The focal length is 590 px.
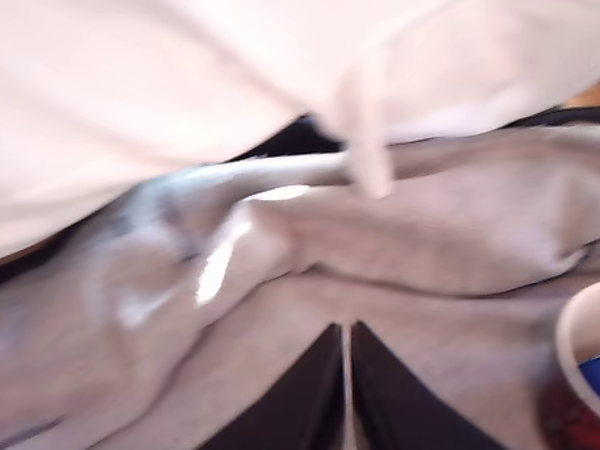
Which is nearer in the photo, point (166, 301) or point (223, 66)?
point (223, 66)

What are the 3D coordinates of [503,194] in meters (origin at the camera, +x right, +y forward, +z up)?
(0.126, 0.366, 0.019)

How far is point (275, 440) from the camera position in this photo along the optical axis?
0.085 meters

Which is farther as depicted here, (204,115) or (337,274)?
(337,274)

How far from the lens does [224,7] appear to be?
237 millimetres

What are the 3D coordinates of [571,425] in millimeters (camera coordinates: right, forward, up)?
(122, 268, -90)

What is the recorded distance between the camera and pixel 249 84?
269 mm

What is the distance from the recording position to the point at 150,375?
329 millimetres

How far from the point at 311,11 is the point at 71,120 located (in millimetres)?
112

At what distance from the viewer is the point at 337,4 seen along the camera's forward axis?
0.258m

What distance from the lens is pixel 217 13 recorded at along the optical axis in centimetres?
23.8

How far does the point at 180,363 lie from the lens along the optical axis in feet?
1.146

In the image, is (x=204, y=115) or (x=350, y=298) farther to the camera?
(x=350, y=298)

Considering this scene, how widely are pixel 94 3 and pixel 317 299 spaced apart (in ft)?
0.691

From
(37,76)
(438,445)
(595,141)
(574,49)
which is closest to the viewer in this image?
(438,445)

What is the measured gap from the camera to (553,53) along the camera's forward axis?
31.8 cm

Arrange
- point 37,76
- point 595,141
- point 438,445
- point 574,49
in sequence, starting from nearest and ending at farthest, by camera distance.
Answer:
1. point 438,445
2. point 37,76
3. point 574,49
4. point 595,141

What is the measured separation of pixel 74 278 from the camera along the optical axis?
33.4 cm

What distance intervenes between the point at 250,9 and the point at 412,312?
0.202m

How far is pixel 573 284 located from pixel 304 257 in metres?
0.165

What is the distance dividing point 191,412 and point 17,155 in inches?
6.43

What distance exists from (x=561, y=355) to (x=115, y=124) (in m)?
0.220

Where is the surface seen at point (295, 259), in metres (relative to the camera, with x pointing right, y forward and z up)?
(-0.003, 0.366, -0.021)
